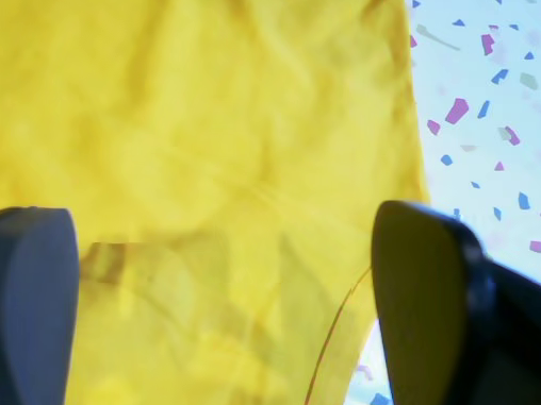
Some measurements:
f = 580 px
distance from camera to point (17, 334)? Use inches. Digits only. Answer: 3.1
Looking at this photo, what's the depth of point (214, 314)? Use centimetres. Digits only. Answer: 24.1
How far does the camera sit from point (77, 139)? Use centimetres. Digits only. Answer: 25.6
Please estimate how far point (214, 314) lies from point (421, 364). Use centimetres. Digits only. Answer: 15.7
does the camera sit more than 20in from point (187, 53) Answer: no
